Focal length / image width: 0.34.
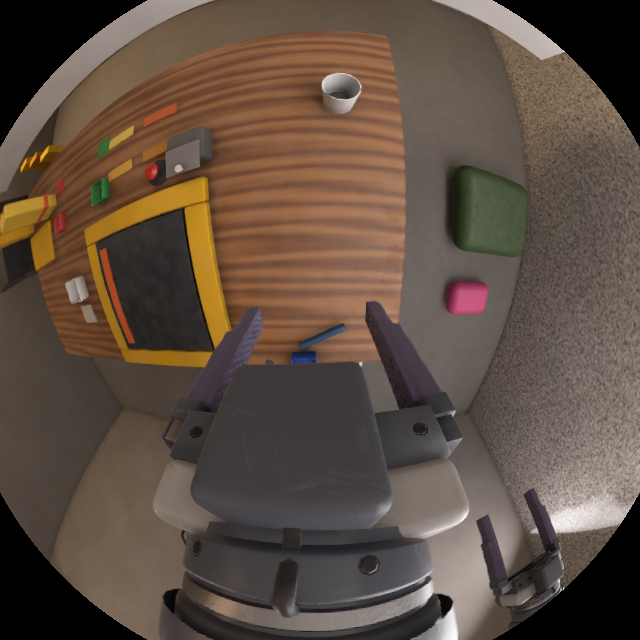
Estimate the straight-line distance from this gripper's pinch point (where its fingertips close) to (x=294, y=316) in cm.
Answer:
32.2

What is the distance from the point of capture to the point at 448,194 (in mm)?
945

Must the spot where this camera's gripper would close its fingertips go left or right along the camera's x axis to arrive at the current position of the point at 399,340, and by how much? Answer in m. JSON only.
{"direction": "right", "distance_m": 0.048}

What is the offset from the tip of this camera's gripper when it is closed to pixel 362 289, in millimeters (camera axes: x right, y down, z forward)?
(96, -60, 290)

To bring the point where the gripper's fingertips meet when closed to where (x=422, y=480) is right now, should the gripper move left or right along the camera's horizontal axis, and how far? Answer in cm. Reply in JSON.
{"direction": "right", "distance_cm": 3.0}

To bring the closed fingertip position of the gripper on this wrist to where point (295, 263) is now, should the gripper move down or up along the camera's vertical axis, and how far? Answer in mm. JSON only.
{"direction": "up", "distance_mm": 109}

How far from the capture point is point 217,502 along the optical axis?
0.021 metres

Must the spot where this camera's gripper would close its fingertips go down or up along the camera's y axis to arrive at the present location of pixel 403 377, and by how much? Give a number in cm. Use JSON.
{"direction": "down", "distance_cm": 3.0}

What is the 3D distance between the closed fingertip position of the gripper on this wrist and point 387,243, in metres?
0.320

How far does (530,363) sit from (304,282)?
5.558 ft

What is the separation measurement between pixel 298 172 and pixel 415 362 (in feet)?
1.311

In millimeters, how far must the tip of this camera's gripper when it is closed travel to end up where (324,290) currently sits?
297

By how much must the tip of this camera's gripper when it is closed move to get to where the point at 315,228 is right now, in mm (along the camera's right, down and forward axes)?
(-3, -172, 231)

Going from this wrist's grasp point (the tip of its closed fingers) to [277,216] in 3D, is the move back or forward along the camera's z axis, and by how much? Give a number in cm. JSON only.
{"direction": "forward", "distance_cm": 21.8}

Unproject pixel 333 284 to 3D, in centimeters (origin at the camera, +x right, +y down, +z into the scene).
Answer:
(2.8, -7.4, 45.3)

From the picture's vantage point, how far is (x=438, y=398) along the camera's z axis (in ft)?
0.238

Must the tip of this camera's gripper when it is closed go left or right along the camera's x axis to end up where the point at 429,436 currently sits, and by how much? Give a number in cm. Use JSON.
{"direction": "right", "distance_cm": 3.6}

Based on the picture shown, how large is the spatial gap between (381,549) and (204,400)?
0.082 m

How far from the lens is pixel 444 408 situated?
0.222 ft

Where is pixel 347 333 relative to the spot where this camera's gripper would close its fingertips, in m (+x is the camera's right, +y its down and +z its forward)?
(0.069, 0.036, 0.340)
